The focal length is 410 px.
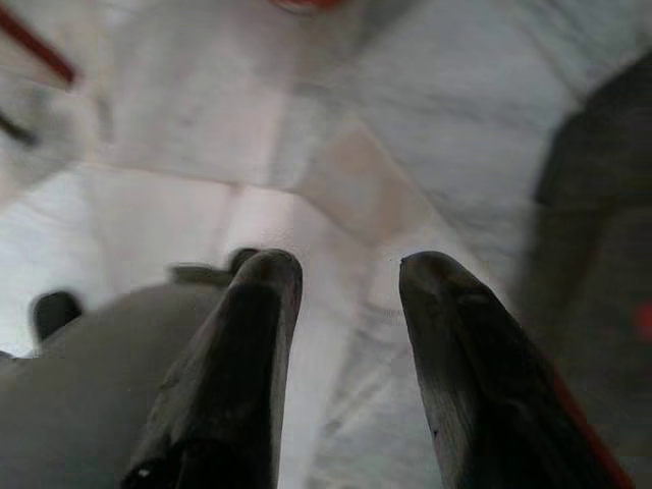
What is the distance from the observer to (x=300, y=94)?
2.100 ft

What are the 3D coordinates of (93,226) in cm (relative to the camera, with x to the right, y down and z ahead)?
(-35.3, -1.9, 62.4)

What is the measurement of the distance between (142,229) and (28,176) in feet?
0.600

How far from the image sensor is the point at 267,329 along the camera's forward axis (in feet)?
0.210

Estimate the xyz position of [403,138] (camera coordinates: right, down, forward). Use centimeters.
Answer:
(12.6, -16.2, 65.5)

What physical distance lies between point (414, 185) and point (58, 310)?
57.8 centimetres

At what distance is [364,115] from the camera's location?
0.649 m

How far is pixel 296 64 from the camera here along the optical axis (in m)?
0.638

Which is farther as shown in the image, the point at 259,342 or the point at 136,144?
the point at 136,144

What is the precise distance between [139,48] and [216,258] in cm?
34.0

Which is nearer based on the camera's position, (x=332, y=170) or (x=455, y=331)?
(x=455, y=331)

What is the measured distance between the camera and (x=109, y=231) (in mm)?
626

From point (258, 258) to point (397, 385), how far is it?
25.12 inches

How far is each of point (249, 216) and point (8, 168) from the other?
0.361 meters

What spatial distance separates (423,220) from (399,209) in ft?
0.140

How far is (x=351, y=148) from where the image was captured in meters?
0.650

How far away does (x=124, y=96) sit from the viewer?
62.2cm

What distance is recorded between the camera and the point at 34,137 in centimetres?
61.4

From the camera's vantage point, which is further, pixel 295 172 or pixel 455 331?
pixel 295 172

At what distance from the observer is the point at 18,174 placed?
2.007 ft

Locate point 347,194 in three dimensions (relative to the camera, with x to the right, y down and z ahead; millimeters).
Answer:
(36, -72, 653)
